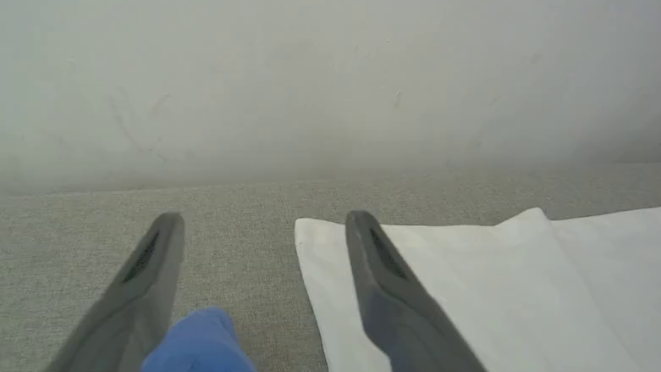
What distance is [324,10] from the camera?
1.057 feet

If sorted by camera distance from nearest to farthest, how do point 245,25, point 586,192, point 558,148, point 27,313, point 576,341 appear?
point 27,313
point 576,341
point 245,25
point 586,192
point 558,148

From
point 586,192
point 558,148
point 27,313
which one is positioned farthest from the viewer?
point 558,148

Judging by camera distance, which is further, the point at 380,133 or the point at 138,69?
the point at 380,133

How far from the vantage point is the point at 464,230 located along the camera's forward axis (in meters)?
0.320

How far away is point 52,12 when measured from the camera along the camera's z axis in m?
0.280

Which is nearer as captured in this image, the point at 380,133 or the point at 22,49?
the point at 22,49

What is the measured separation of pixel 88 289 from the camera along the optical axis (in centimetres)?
24.2

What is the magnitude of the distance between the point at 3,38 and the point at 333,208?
290 mm

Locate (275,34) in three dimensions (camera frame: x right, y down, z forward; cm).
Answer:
(-4.5, -12.4, 33.2)

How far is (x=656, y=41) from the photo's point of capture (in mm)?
409

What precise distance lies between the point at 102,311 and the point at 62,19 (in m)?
0.312

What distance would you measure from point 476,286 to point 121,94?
1.057ft

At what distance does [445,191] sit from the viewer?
356 mm

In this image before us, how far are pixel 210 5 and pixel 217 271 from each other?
0.196 m

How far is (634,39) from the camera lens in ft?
1.318

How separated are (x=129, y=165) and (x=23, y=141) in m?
0.101

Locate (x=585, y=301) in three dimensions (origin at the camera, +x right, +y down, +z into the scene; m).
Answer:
(0.161, 0.073, 0.283)

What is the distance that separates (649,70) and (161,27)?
46.9 cm

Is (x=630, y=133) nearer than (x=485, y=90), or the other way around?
(x=485, y=90)

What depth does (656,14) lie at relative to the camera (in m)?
0.383

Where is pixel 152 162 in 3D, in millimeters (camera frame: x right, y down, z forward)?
(-187, -24, 419)

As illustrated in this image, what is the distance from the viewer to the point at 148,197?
30.6 cm
